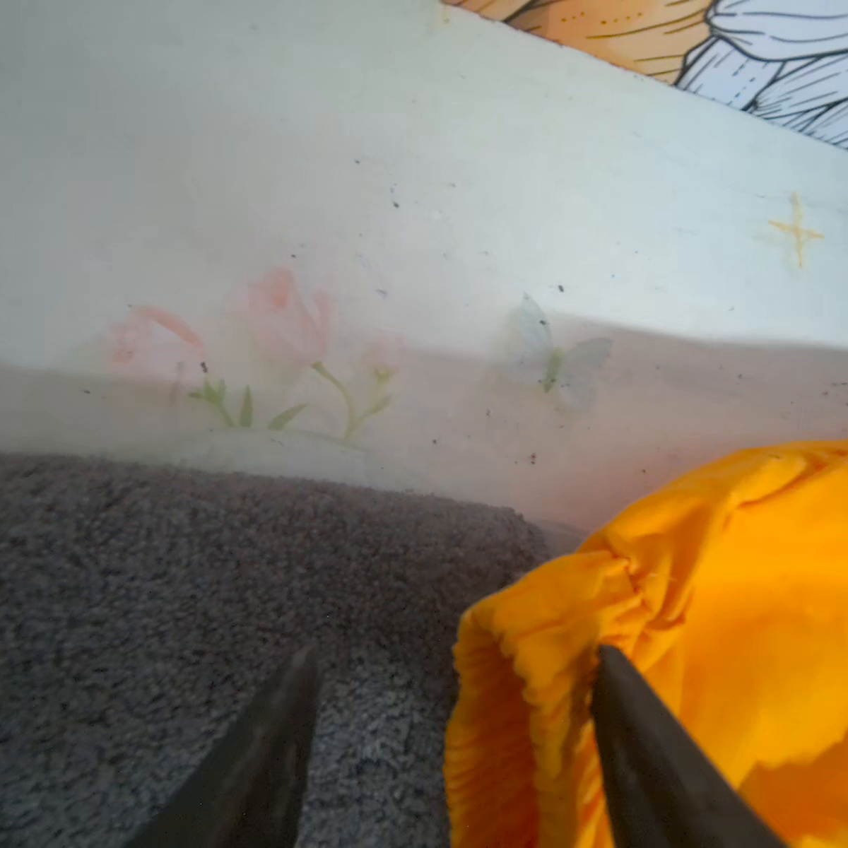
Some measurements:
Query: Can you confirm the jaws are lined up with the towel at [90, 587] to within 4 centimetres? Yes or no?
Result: no
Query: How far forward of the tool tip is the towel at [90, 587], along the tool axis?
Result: 0.5 inches
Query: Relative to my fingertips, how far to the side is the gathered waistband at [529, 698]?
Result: right: 0.5 inches
